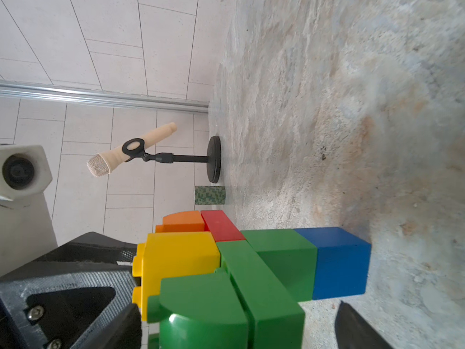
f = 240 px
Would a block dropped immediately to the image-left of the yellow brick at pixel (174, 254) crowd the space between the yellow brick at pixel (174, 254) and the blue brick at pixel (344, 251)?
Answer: no
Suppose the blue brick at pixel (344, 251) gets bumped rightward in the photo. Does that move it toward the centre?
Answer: no
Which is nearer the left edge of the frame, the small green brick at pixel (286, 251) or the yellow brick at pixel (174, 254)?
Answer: the yellow brick
